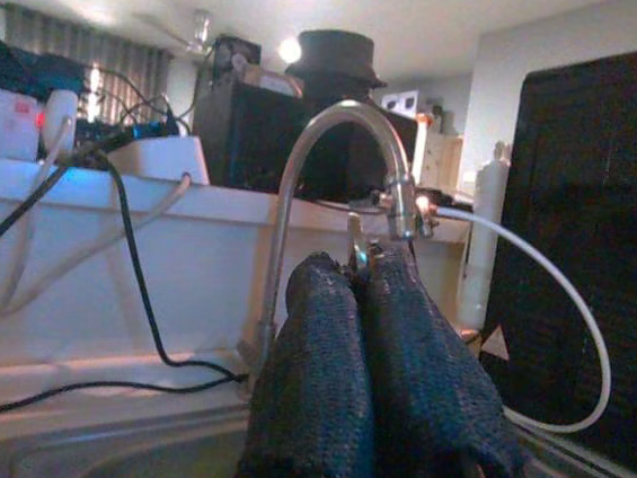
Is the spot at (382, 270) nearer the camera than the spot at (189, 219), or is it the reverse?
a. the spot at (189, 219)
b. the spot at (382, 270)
b.
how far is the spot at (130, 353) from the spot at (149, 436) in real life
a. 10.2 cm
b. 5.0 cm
a.
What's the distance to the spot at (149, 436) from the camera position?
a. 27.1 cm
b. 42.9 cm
b.
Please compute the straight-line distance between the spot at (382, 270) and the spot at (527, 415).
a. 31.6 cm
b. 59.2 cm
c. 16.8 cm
b.
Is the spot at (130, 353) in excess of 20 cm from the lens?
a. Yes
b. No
a.
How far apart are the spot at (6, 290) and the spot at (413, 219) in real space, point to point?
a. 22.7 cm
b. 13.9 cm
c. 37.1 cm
c.
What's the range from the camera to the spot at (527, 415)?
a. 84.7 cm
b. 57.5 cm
b.
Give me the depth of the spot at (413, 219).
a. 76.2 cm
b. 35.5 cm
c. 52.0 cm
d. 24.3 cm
b.
